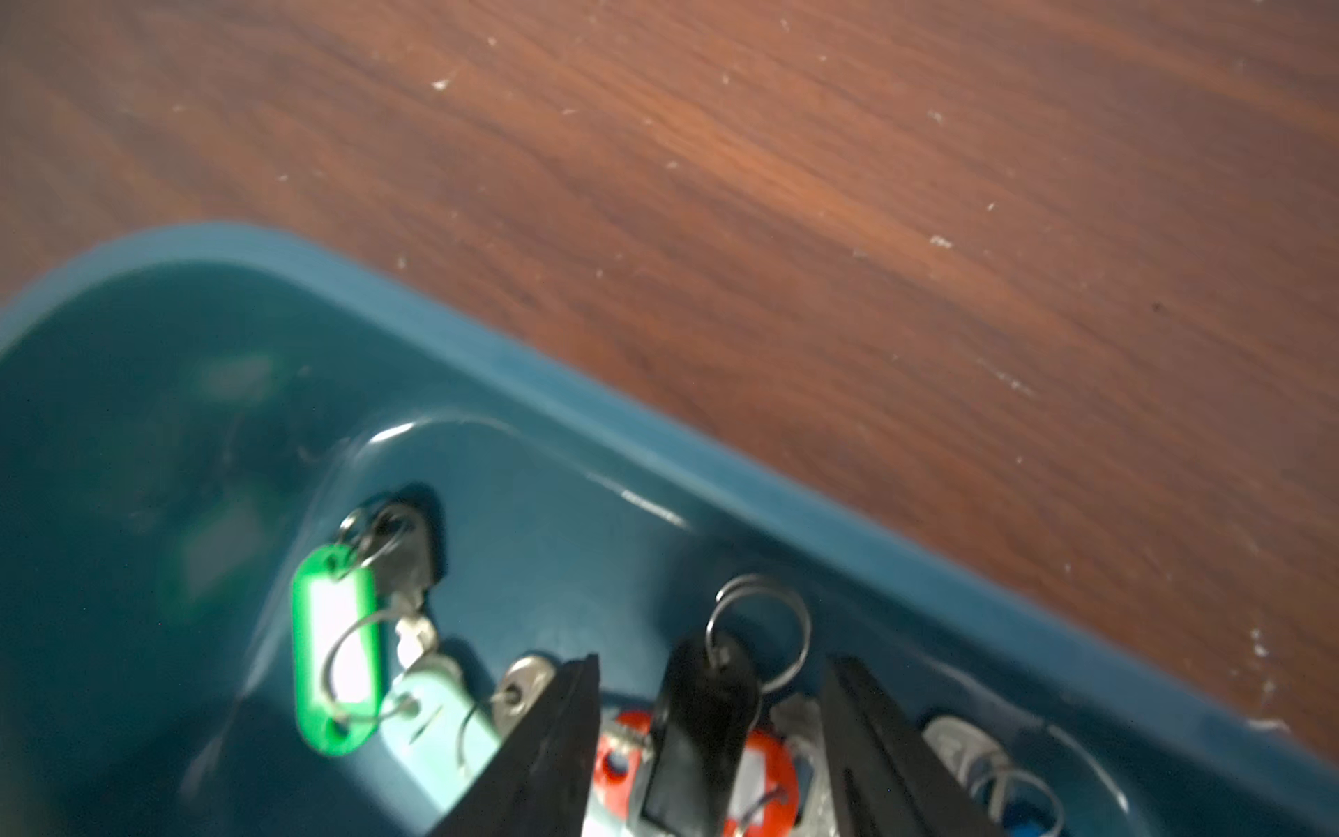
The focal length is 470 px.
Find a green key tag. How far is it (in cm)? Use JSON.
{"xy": [332, 585], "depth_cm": 11.7}
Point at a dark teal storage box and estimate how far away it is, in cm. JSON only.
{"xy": [230, 385], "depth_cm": 9.3}
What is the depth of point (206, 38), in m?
0.159
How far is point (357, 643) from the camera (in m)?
0.117
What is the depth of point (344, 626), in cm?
11.7
